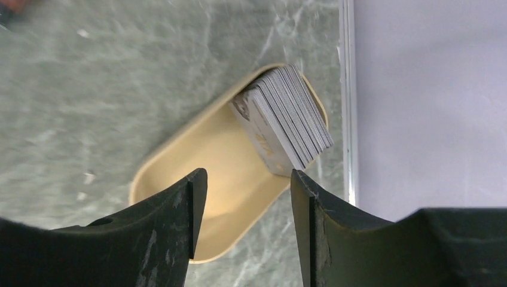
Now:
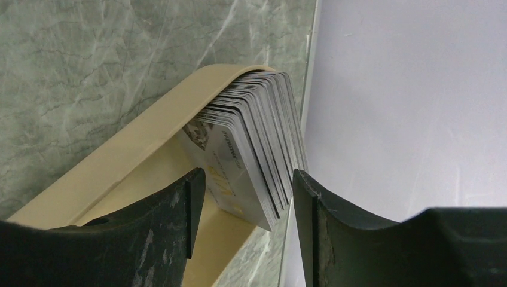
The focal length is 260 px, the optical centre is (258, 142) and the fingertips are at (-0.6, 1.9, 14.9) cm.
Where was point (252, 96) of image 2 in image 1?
[267, 78]
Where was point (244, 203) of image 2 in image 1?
[281, 160]
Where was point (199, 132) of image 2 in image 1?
[244, 108]
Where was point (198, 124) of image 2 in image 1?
[242, 101]
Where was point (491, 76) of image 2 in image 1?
out of view
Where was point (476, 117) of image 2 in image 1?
out of view
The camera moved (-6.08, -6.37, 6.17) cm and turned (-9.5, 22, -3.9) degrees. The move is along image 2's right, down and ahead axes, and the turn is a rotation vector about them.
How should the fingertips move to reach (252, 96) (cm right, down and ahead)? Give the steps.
In image 1: (267, 78)
Lens distortion: small
With the camera's turn undone = (267, 78) rotated by (9.5, -22, 3.9) degrees = (167, 21)
Shift in x = 167 - 252 = -85 px
Pixels from centre = 167 - 258 = -91 px
Depth = (focal length × move right - pixels from centre × move ahead) / shift = (260 × (-6.08) - (-91) × 6.17) / (-85) = (-1580.8 - (-561.47)) / (-85) = -1019.33 / (-85) = 12.0 cm
Right of the camera = (x - centre x) × depth / focal length = (252 - 258) × 12.0 / 260 = -0.3 cm
Down from the camera = (y - centre y) × depth / focal length = (96 - 142) × 12.0 / 260 = -2.1 cm
Offset = (right, down, depth) - fingertips = (-0.3, -2.1, 12.0) - (-0.6, 1.9, 14.9) = (0.3, -4.0, -2.9) cm
Would the fingertips close on that exact spot? no
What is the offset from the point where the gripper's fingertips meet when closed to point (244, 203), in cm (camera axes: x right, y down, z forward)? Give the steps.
In image 1: (281, 160)
Lens distortion: small
With the camera's turn undone = (281, 160) rotated by (9.5, -22, 3.9) degrees = (179, 114)
Shift in y = 114 - 203 = -89 px
Pixels from centre = 114 - 142 = -28 px
Depth = (focal length × move down - pixels from centre × move ahead) / shift = (260 × (-6.37) - (-28) × 6.17) / (-89) = (-1656.2 - (-172.76)) / (-89) = -1483.44 / (-89) = 16.7 cm
Right of the camera = (x - centre x) × depth / focal length = (244 - 258) × 16.7 / 260 = -0.9 cm
Down from the camera = (y - centre y) × depth / focal length = (203 - 142) × 16.7 / 260 = 3.9 cm
Offset = (right, down, depth) - fingertips = (-0.9, 3.9, 16.7) - (-0.6, 1.9, 14.9) = (-0.3, 2.0, 1.8) cm
Would the fingertips close on that exact spot? no
